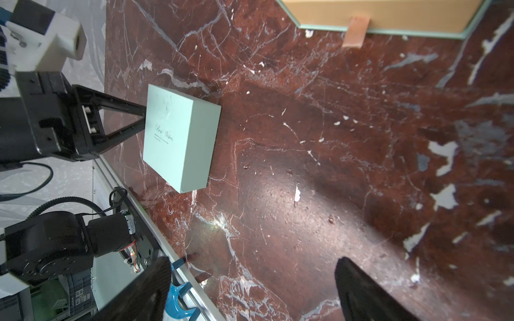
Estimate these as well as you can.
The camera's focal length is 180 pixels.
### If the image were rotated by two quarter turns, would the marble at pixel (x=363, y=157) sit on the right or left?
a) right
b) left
b

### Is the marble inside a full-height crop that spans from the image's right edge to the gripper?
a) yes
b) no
a

